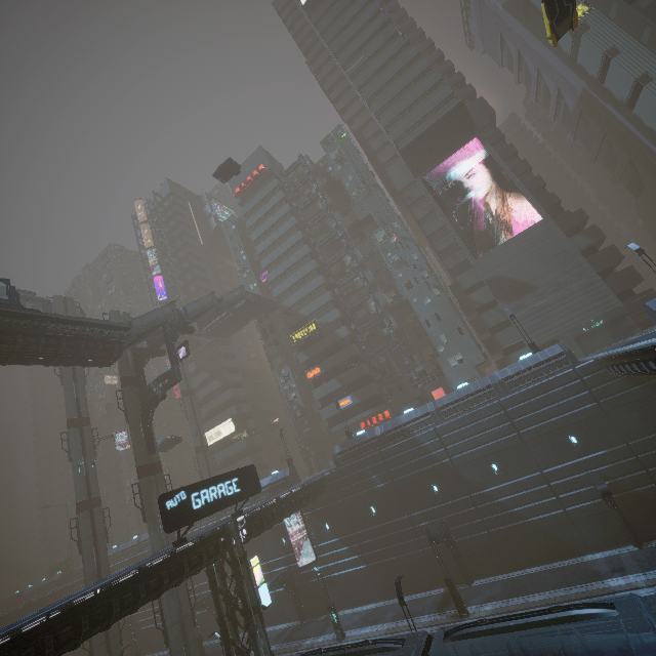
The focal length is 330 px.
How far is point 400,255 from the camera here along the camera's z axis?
155 feet

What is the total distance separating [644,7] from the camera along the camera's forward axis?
133 feet

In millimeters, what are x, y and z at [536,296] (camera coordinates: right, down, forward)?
(23530, -3527, 37000)

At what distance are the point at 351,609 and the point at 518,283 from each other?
38.3m

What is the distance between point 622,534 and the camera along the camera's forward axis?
23.1 metres

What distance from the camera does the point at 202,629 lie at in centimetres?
4009

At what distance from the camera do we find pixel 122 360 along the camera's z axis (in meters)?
33.9

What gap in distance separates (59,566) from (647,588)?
89.4 metres

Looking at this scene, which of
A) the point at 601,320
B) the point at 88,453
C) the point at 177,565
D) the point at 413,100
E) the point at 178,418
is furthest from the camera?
the point at 178,418

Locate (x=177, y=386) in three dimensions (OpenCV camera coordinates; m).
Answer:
(-29.21, 11.47, 63.81)

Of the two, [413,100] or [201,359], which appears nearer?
[413,100]

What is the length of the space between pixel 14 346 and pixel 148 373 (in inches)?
2376

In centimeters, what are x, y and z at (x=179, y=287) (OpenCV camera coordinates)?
(-2958, -809, 6550)

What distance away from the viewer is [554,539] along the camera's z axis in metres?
24.9

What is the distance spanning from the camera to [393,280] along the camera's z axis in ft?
155

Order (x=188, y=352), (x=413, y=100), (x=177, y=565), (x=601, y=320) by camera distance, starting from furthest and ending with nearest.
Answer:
1. (x=413, y=100)
2. (x=601, y=320)
3. (x=188, y=352)
4. (x=177, y=565)

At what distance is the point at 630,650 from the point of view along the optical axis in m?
11.1

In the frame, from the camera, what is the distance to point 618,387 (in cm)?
2408

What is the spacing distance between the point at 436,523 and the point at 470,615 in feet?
20.3

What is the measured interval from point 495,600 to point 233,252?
59.3 metres

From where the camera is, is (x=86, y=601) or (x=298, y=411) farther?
(x=298, y=411)

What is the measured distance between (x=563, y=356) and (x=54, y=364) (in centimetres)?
4075

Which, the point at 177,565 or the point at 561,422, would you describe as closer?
the point at 177,565
